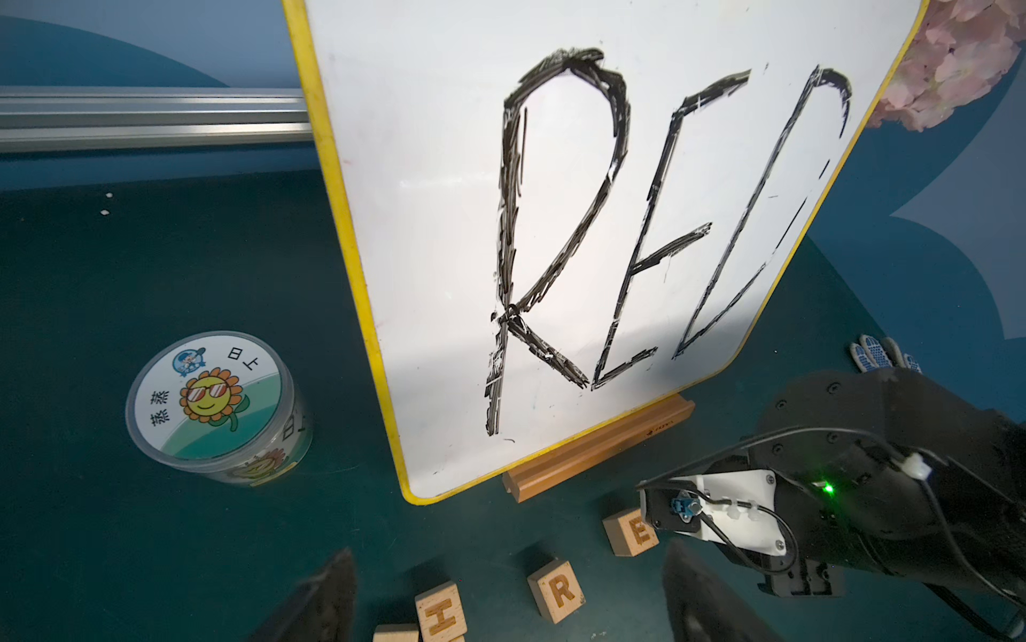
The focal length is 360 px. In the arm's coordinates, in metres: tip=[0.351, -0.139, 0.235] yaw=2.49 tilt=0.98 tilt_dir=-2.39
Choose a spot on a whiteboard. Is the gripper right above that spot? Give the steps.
Whiteboard: pixel (585, 163)
Going straight down, the gripper lands at: (437, 552)
Gap right in the picture ≈ 0.034 m
Gap up in the picture ≈ 0.144 m
Picture right, in the arm's axes = (cos(yaw), sin(yaw)) = (cos(2.49), sin(2.49)) = (-0.795, 0.606)
Picture up, in the arm's axes = (-sin(yaw), cos(yaw)) = (-0.606, -0.795)
Move = gap right × picture right + gap up × picture up = 0.034 × (-0.795, 0.606) + 0.144 × (-0.606, -0.795) = (-0.114, -0.094) m
New position = tip + move = (0.351, -0.139) + (-0.114, -0.094) = (0.237, -0.233) m
Distance to move = √((-0.114)² + (-0.094)²) = 0.148 m
Lined up (within 0.02 m)? 0.148 ≥ 0.02, so no
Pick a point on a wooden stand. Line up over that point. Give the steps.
Wooden stand: pixel (550, 469)
Going straight down, the gripper lands at: (437, 552)
Gap right in the picture ≈ 0.076 m
Gap up in the picture ≈ 0.052 m
Picture right, in the arm's axes = (cos(yaw), sin(yaw)) = (cos(2.49), sin(2.49)) = (-0.795, 0.606)
Picture up, in the arm's axes = (-sin(yaw), cos(yaw)) = (-0.606, -0.795)
Move = gap right × picture right + gap up × picture up = 0.076 × (-0.795, 0.606) + 0.052 × (-0.606, -0.795) = (-0.092, 0.005) m
New position = tip + move = (0.351, -0.139) + (-0.092, 0.005) = (0.259, -0.134) m
Distance to move = √((-0.092)² + 0.005²) = 0.092 m
Lined up before moving (within 0.02 m)? 0.092 ≥ 0.02, so no
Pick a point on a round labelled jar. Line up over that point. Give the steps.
Round labelled jar: pixel (215, 404)
Going straight down, the gripper lands at: (437, 552)
Gap right in the picture ≈ -0.146 m
Gap up in the picture ≈ 0.073 m
Picture right, in the arm's axes = (cos(yaw), sin(yaw)) = (cos(2.49), sin(2.49)) = (-0.795, 0.606)
Picture up, in the arm's axes = (-sin(yaw), cos(yaw)) = (-0.606, -0.795)
Move = gap right × picture right + gap up × picture up = -0.146 × (-0.795, 0.606) + 0.073 × (-0.606, -0.795) = (0.072, -0.147) m
New position = tip + move = (0.351, -0.139) + (0.072, -0.147) = (0.423, -0.286) m
Distance to move = √(0.072² + (-0.147)²) = 0.164 m
Lined up before moving (within 0.02 m)? 0.164 ≥ 0.02, so no
